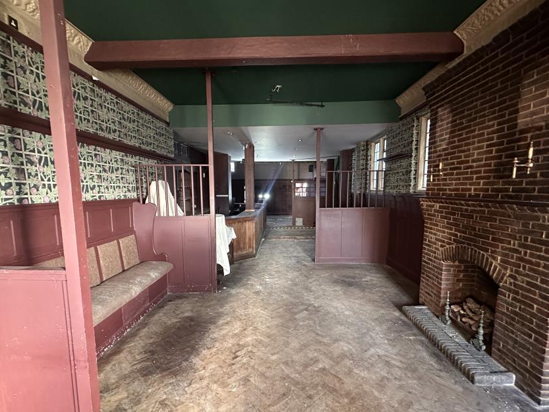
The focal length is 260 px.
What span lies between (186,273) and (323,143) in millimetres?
5171

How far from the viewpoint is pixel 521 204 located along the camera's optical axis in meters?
1.96

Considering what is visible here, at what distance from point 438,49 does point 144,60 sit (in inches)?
125

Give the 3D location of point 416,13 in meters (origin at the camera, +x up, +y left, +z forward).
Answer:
(1.82, -1.36, 2.61)

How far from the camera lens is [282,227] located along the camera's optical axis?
931 cm

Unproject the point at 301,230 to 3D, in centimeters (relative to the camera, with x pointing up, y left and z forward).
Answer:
(-87, -92, 878)

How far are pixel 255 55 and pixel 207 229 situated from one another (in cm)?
227

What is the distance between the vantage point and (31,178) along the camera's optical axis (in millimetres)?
2195

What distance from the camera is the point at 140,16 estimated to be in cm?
258

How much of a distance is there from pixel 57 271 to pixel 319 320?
254 centimetres

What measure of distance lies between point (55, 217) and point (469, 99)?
13.5 feet

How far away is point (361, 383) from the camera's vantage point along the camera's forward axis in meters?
1.93

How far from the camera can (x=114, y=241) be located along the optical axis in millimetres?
3149

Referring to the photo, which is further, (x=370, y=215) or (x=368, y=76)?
(x=370, y=215)

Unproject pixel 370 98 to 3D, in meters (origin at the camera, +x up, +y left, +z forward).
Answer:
(2.00, -1.80, 5.04)

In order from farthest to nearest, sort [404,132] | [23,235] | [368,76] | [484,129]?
[404,132] → [368,76] → [484,129] → [23,235]

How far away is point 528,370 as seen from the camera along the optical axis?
73.1 inches

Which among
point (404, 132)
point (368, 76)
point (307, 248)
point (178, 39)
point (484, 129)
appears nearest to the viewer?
point (484, 129)

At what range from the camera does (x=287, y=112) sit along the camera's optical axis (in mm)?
5283

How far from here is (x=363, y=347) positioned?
2417 millimetres

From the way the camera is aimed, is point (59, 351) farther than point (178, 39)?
No

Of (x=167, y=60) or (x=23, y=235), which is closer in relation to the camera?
(x=23, y=235)

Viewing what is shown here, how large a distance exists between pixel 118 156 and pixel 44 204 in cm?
140
